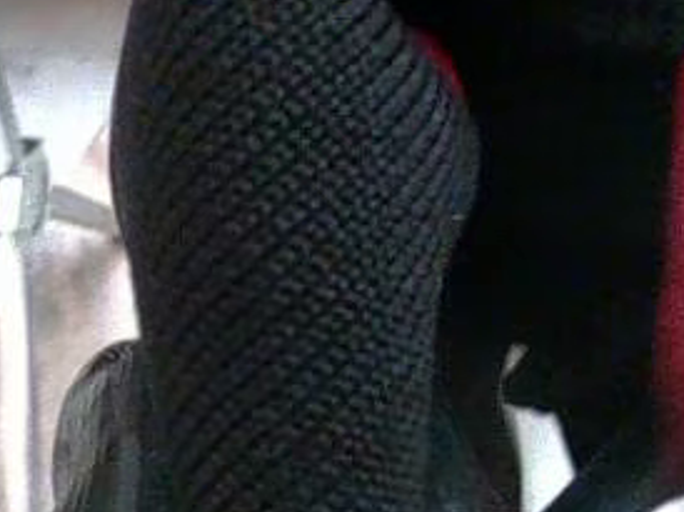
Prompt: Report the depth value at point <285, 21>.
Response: Approximately 5.7 centimeters.

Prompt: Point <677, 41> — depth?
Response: Approximately 7.6 centimeters.

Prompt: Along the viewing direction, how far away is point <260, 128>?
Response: Approximately 5.7 centimeters.

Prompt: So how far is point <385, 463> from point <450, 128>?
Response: Approximately 2.0 centimeters.

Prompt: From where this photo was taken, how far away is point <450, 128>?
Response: Approximately 6.0 centimeters.

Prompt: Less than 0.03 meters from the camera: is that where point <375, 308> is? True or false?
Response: False.

